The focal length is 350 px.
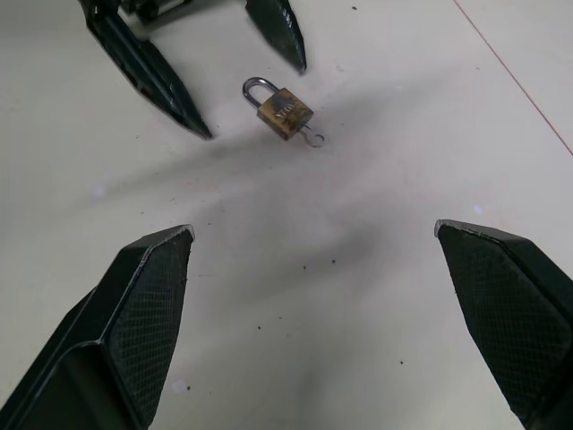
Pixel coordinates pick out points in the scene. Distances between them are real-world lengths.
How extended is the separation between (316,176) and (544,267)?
0.453 feet

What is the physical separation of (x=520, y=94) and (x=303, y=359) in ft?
0.843

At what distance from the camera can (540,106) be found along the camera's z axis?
10.44 inches

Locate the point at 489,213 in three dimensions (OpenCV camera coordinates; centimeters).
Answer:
(12.5, -0.1, 21.2)

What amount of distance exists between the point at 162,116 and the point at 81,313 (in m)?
0.153

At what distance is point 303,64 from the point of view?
214 millimetres

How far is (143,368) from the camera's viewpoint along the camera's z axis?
6.7 cm

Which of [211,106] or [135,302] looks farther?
[211,106]

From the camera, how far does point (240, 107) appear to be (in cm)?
20.5

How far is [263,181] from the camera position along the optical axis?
7.51 inches

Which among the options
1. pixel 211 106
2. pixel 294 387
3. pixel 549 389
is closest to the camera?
pixel 549 389

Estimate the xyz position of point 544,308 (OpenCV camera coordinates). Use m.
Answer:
(0.047, 0.017, 0.062)

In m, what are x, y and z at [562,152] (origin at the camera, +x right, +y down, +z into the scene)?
(0.202, -0.045, 0.251)

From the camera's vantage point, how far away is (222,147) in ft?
0.634

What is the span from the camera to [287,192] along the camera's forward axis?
19.1cm

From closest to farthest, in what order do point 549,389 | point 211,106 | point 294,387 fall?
point 549,389
point 294,387
point 211,106

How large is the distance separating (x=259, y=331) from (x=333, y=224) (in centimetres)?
6.9

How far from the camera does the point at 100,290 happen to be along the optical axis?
65 millimetres

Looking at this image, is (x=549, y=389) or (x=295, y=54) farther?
(x=295, y=54)

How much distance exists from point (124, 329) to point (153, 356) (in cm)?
1.3

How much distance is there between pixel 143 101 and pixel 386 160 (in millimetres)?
143

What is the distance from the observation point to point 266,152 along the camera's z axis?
198mm
